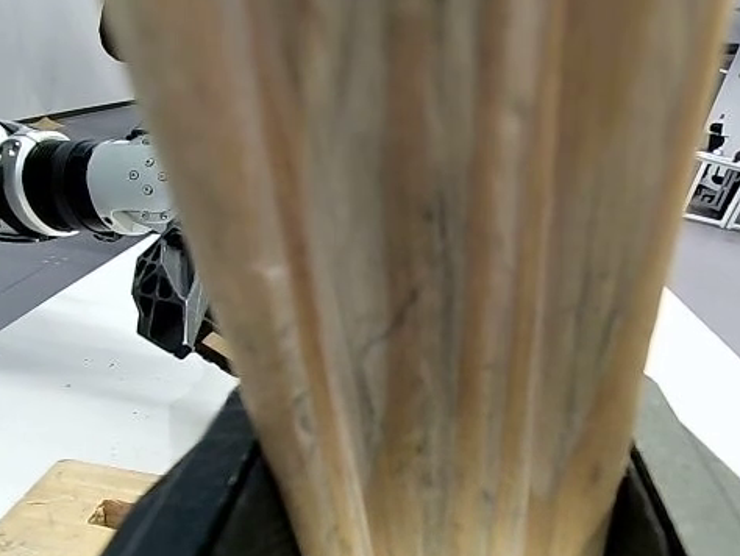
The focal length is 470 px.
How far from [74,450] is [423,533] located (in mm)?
307

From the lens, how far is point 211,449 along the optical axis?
0.063 m

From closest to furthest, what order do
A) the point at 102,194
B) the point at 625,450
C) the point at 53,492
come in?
1. the point at 625,450
2. the point at 53,492
3. the point at 102,194

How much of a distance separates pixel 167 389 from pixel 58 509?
0.134 m

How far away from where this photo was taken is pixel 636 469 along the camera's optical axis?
0.176ft

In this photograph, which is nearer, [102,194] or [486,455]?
[486,455]

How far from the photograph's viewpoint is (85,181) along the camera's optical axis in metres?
0.344

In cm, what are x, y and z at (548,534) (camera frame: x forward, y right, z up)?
(5.7, 2.3, -3.4)

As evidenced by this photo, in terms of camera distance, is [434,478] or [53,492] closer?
[434,478]

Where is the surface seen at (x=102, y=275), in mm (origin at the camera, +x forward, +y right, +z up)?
(497, -251, -1)

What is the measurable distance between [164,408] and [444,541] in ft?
1.054

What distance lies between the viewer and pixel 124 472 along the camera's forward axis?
24.3 cm

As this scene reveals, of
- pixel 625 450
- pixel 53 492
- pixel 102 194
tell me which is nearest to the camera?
pixel 625 450

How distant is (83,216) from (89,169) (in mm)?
36

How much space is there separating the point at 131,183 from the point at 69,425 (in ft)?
0.509

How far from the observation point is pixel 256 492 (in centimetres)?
5.9

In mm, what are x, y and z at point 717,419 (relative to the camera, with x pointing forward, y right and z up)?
(394, 324, -131)

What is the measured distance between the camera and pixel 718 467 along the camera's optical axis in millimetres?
51

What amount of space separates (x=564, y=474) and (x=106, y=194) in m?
0.350

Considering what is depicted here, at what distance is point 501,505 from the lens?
0.183 feet

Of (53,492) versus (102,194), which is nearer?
(53,492)

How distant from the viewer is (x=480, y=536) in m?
0.058

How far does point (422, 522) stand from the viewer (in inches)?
2.33
